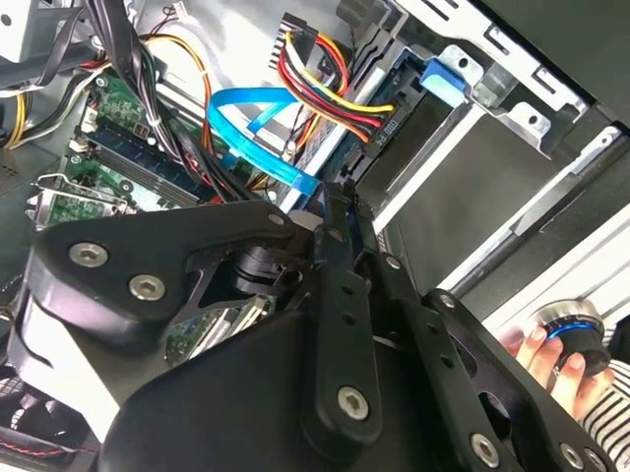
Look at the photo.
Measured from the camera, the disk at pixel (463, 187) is twenty-five centimetres away.
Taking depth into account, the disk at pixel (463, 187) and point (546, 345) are twenty-three centimetres apart.
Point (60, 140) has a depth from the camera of thirty-two centimetres.
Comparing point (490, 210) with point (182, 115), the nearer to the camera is point (490, 210).
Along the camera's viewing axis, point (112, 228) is eight centimetres out.
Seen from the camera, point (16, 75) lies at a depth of nineteen centimetres.
